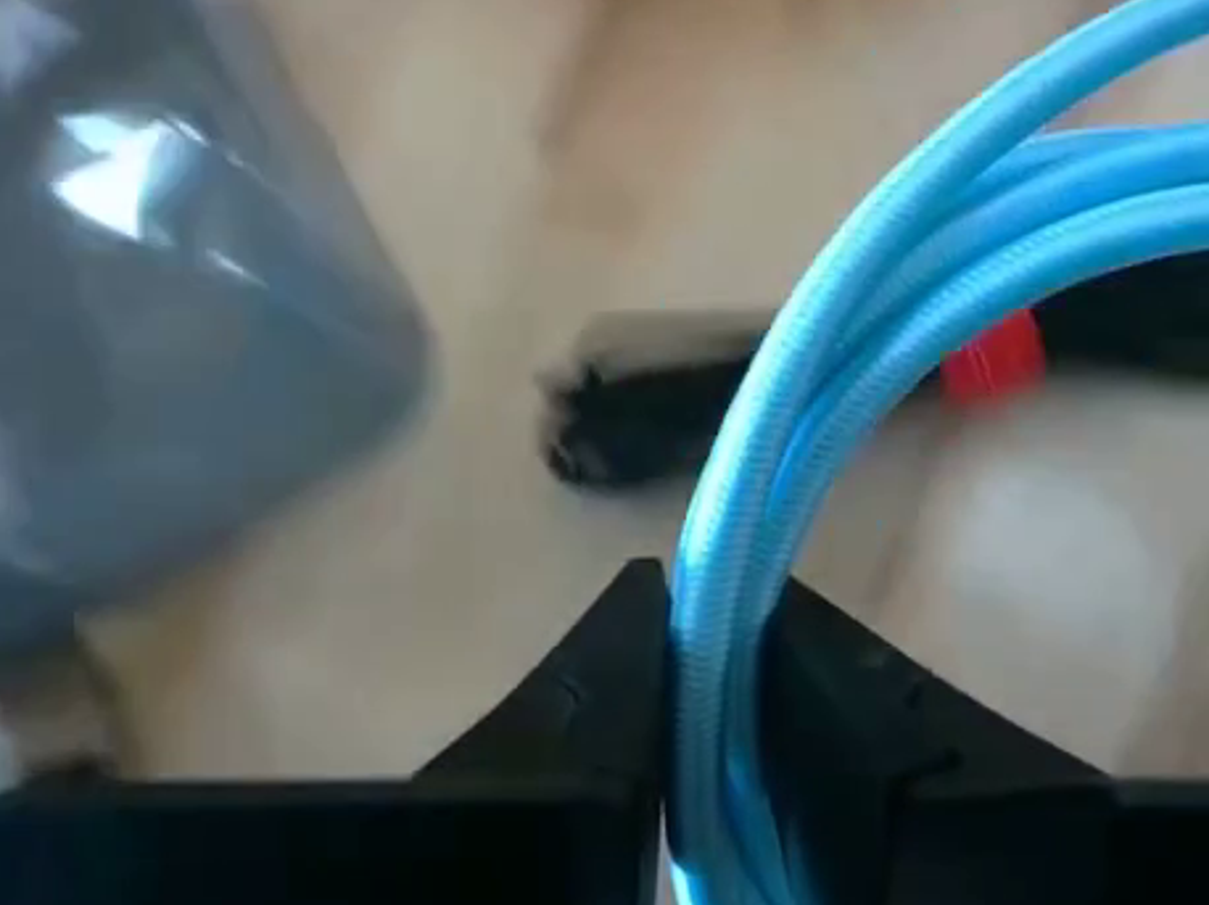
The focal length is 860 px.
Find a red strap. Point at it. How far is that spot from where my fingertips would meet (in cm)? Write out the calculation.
Where the fingertips would meet: pixel (710, 603), depth ≈ 11.0 cm
Red strap: pixel (996, 368), depth ≈ 16.5 cm
Forward = object depth − fingertip depth = 16.5 − 11.0 = 5.5 cm
Right of the fingertips ≈ 6.0 cm
Down from the fingertips ≈ -3.6 cm
Straight-line distance = √(forward² + right² + down²) = √(5.5² + 6.0² + (-3.6)²) = 8.9 cm
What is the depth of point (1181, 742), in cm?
16.9
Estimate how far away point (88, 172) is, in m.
0.248
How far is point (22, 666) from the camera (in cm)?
20.9
